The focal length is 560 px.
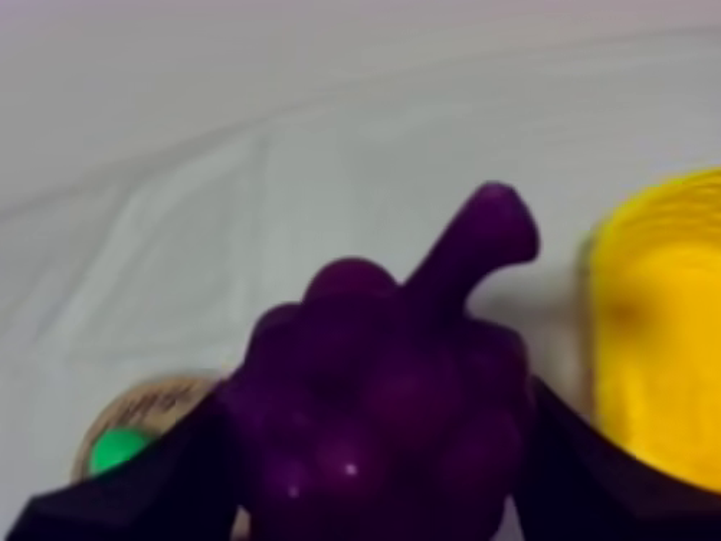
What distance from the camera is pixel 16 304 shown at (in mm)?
561

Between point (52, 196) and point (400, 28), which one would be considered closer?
point (400, 28)

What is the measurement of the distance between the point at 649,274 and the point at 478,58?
23.9 cm

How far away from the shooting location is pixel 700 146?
0.389 meters

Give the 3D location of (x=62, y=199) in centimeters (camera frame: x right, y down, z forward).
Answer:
(-34.5, -8.2, 57.7)

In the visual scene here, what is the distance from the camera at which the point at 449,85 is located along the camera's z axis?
467mm

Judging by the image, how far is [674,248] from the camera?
366 mm

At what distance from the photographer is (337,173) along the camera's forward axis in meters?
0.475

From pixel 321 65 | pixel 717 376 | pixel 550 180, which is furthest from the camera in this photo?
pixel 321 65

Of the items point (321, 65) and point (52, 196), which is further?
point (52, 196)

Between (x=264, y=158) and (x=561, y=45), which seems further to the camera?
(x=264, y=158)

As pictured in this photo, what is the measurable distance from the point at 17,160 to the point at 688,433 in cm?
70.1

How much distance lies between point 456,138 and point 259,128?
18.7 cm

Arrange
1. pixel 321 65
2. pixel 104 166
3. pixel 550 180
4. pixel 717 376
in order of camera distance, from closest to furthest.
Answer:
pixel 717 376
pixel 550 180
pixel 321 65
pixel 104 166

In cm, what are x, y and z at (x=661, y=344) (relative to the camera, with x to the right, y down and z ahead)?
(21.6, 5.4, 36.0)

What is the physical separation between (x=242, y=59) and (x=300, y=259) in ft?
0.607

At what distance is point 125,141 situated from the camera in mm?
535

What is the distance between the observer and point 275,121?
1.671ft

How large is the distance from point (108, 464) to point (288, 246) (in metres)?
0.240

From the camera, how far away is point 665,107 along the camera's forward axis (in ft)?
1.331

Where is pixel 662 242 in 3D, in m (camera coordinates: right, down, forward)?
(0.219, -0.021, 0.364)

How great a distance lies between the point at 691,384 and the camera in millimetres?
345

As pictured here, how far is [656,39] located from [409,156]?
0.836 ft
